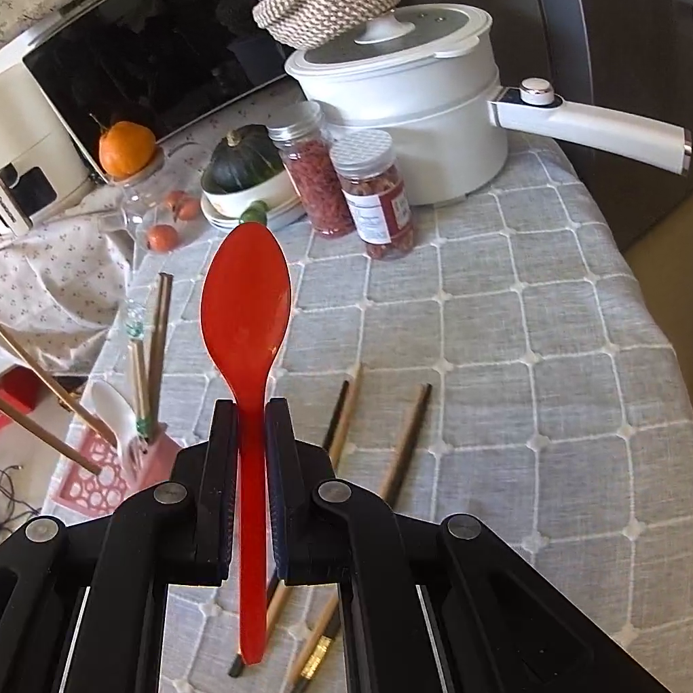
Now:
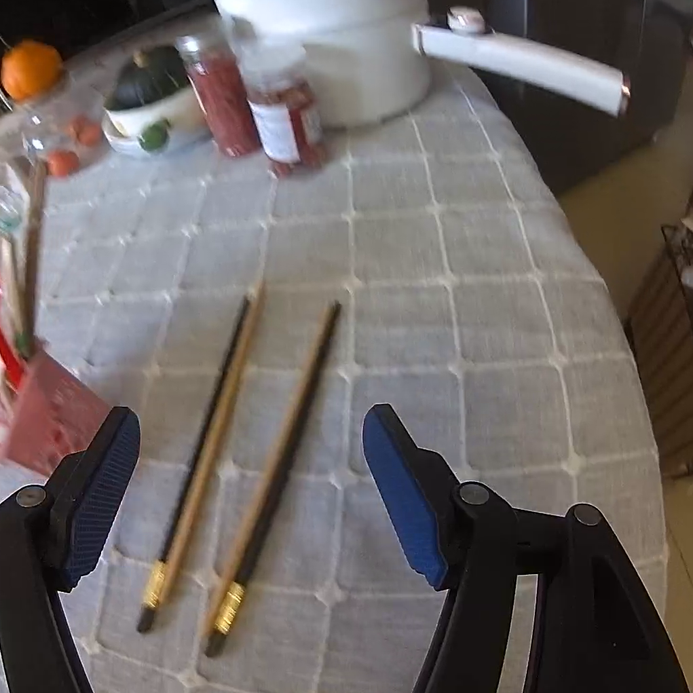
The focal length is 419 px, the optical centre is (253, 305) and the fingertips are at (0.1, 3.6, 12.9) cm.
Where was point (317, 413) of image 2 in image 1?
[408, 487]
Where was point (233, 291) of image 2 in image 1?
[333, 373]
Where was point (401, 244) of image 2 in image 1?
[487, 324]
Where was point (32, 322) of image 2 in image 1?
[155, 411]
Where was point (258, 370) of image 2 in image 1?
[356, 450]
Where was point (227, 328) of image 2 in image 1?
[328, 409]
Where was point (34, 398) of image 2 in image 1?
[153, 472]
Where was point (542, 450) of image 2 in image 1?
[606, 518]
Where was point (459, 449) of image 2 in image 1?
[531, 518]
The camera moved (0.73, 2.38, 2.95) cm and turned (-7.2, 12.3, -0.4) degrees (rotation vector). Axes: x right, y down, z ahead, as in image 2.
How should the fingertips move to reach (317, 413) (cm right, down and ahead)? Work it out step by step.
In image 1: (408, 487)
Lens distortion: too large to triangulate
Estimated depth ≈ 25.3 cm
Right of the camera ≈ 4.0 cm
Down from the camera ≈ 6.8 cm
Offset = (right, down, depth) − fingertips = (4.0, 6.8, 25.3) − (0.1, 3.6, 12.9) = (3.9, 3.2, 12.4) cm
Is that point where the fingertips would close? no
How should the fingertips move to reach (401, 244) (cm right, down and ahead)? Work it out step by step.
In image 1: (487, 324)
Lens distortion: too large to triangulate
Estimated depth ≈ 30.7 cm
Right of the camera ≈ 11.4 cm
Down from the camera ≈ -4.7 cm
Offset = (right, down, depth) − fingertips = (11.4, -4.7, 30.7) − (0.1, 3.6, 12.9) = (11.3, -8.3, 17.8) cm
Is that point where the fingertips would close? no
